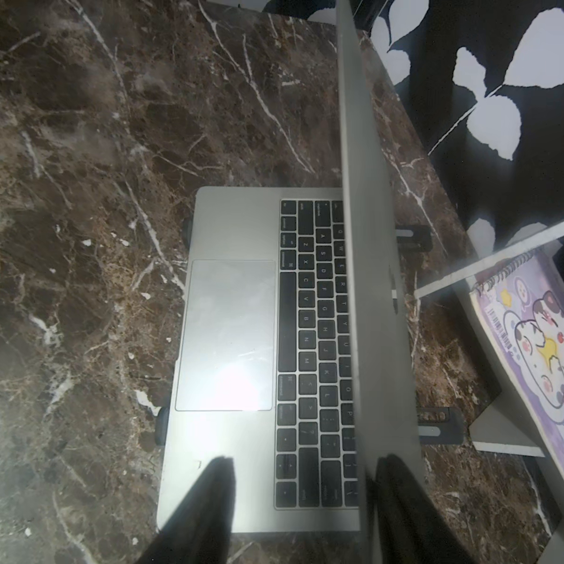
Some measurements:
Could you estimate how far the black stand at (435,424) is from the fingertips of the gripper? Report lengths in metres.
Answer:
That's about 0.211 metres.
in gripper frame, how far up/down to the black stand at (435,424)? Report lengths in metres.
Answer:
It's 0.125 metres down in the gripper's frame.
